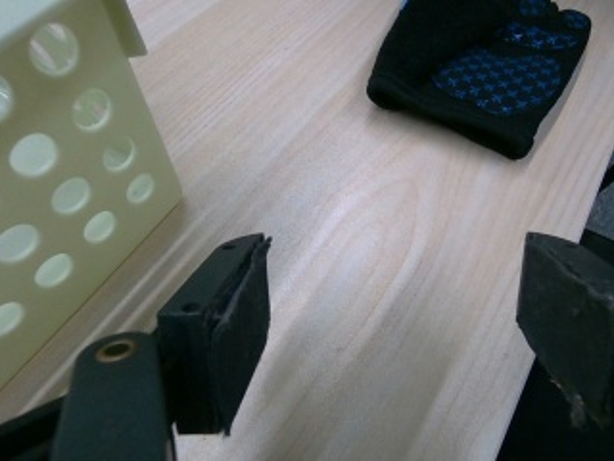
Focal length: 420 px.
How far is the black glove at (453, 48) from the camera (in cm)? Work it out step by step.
Actual span ≈ 7.5 cm
Edges: (393, 25), (561, 91)
Apparent span = √((561 - 393)² + (91 - 25)²) = 180 px
Distance from the camera = focal length · actual span / apparent span = 420 · 7.5 / 180 = 17.5 cm
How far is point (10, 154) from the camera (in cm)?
7.9
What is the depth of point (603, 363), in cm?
6.8
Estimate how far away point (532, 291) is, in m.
0.091
